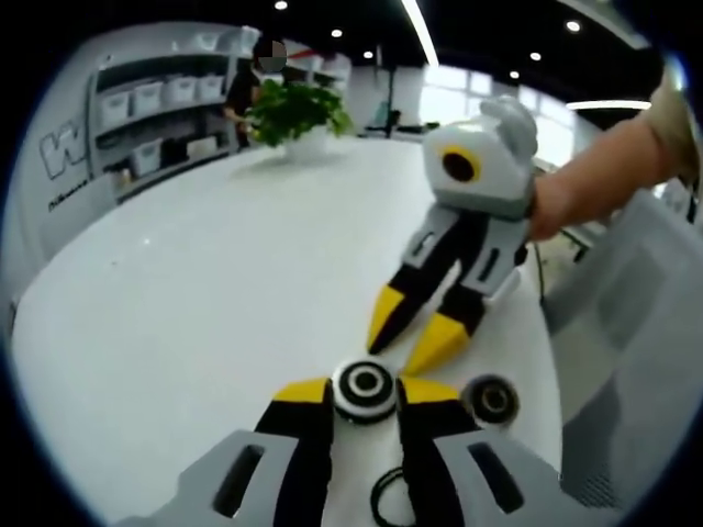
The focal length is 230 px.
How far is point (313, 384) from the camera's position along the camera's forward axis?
98 mm

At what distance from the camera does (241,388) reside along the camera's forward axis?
128 millimetres

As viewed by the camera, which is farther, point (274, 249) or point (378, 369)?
point (274, 249)

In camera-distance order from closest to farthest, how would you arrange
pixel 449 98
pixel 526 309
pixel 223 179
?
pixel 526 309 < pixel 223 179 < pixel 449 98

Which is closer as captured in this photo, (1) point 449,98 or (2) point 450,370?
(2) point 450,370

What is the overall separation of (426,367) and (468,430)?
0.230ft

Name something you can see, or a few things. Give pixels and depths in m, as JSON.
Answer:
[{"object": "wheel", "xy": [365, 387], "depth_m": 0.119}, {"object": "plant", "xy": [291, 110], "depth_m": 0.543}]

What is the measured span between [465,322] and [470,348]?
0.061 metres

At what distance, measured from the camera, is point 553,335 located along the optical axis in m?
0.190

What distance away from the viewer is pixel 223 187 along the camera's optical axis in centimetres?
49.2

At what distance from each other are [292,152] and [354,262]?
60.3cm

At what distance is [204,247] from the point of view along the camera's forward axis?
264mm

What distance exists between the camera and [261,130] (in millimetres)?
595

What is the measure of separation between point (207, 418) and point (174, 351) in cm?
7.0

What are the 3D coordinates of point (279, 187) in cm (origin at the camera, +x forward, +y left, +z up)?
(46.8, 17.7, 18.1)

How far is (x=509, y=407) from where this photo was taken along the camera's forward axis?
0.103 meters

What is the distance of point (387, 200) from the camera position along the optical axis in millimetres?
414

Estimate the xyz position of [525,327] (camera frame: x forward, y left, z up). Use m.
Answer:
(0.179, -0.158, -0.056)
